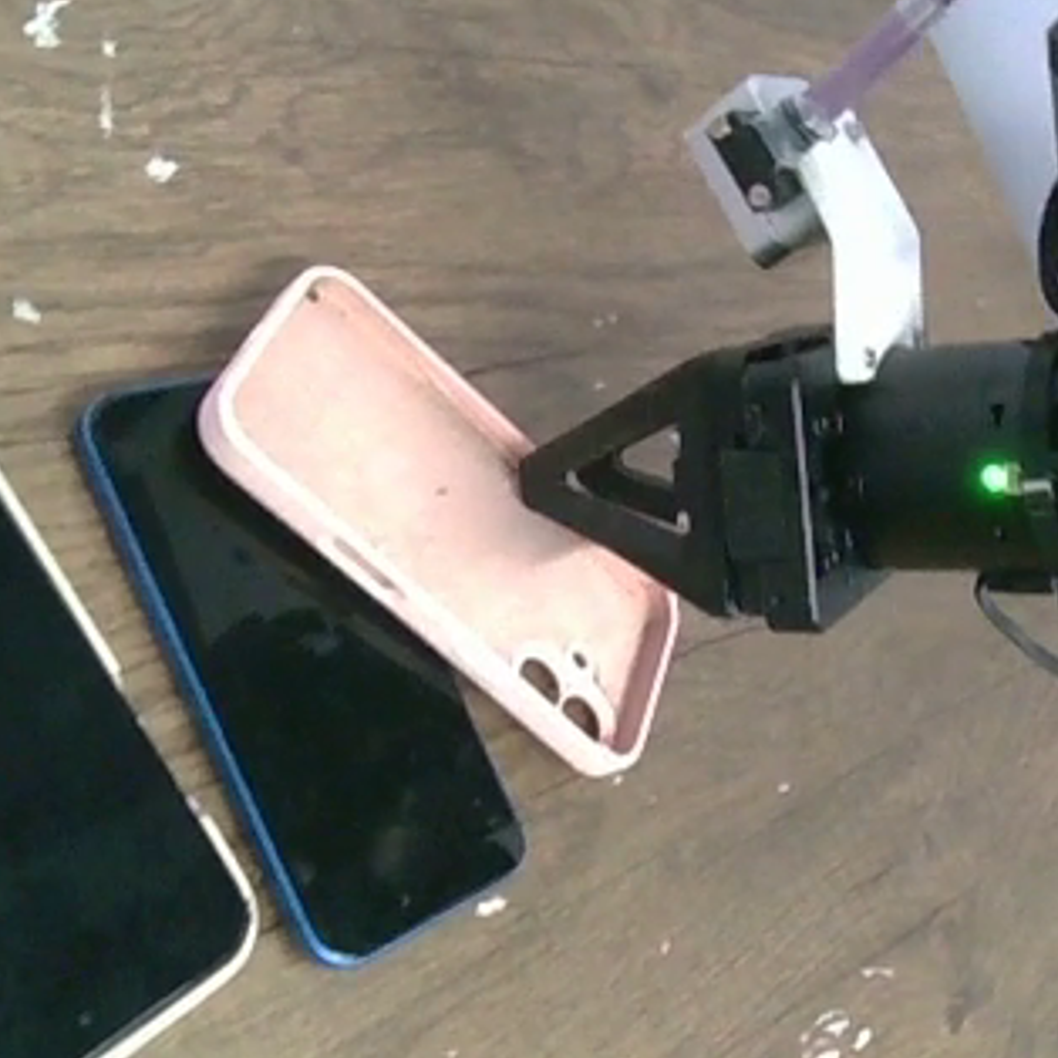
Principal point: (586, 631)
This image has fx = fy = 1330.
**Give the 3D coordinates of the blue-rimmed phone relative to the camera origin, in cm, with the axis convention x right, y down, z forward.**
(-6.4, 2.6, 31.9)

